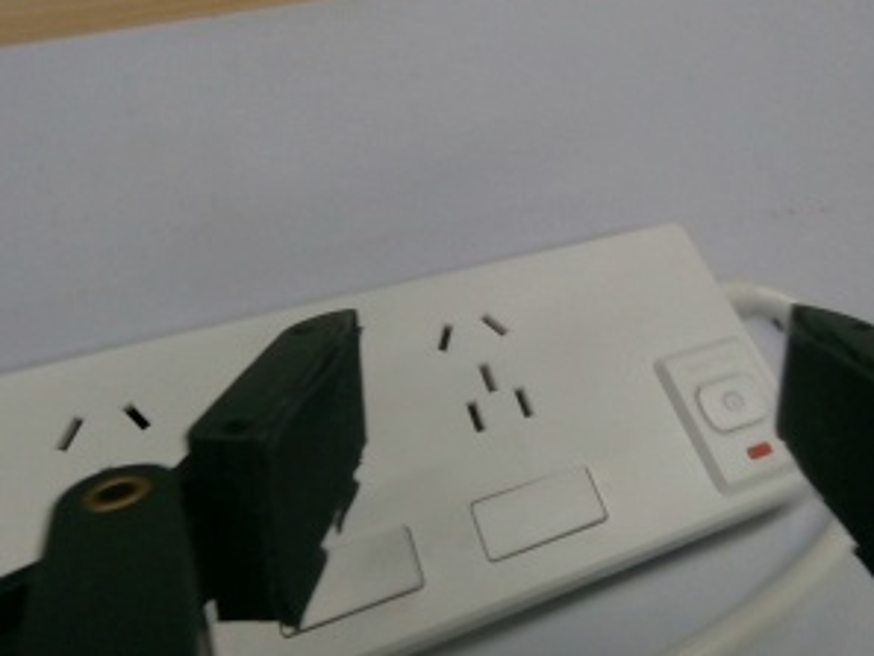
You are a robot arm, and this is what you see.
To pick up the blank rectangular panel, how wide is it across in centimeters?
approximately 1.4 cm

Before I go further, how long is the blank rectangular panel in centimeters?
approximately 2.8 cm

How far is the square switch @ (725, 401) away from the blank rectangular panel @ (539, 507) in centimeters?
approximately 5.7 cm

